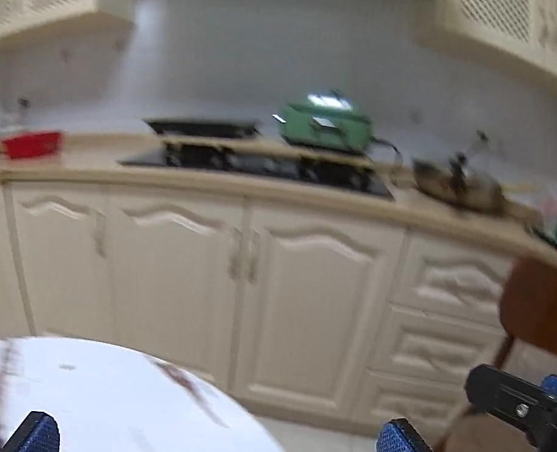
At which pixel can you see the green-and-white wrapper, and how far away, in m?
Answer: Can't see any green-and-white wrapper.
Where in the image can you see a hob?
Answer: (x=258, y=168)
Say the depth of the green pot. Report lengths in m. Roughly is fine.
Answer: 0.99 meters.
